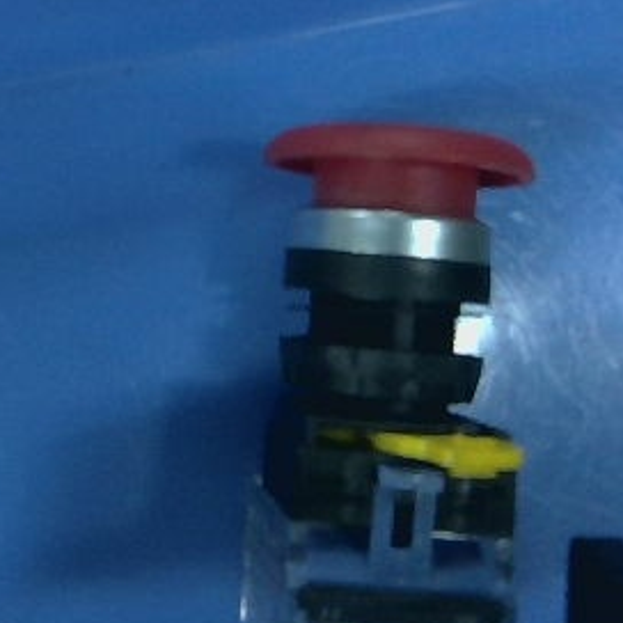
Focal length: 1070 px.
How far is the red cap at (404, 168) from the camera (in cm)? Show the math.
True size ~ 4.1 cm
Opposite edges: (266, 157), (530, 179)
Size in pixels = sqrt((530 - 266)**2 + (179 - 157)**2) = 265 px
Depth = focal length * true size / size in pixels = 1070 * 4.1 / 265 = 16.6 cm
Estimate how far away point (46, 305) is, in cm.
18.7
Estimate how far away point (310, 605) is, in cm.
15.7
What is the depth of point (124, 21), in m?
0.176
